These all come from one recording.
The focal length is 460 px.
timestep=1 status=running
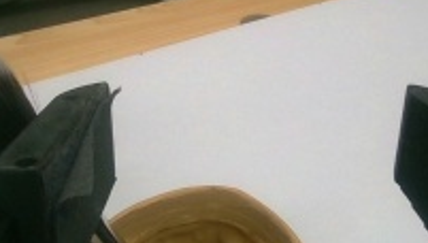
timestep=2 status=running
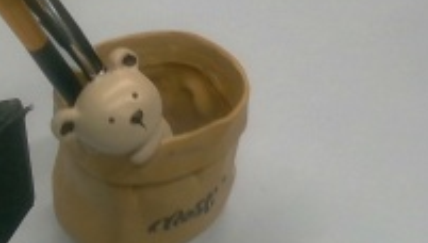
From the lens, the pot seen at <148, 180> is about 168 mm away.
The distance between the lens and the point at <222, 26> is 357 mm.
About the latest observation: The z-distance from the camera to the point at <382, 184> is 261 mm.
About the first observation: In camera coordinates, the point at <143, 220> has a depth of 165 mm.
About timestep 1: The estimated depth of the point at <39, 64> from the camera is 371 mm.
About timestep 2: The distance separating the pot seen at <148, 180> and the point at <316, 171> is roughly 125 mm.
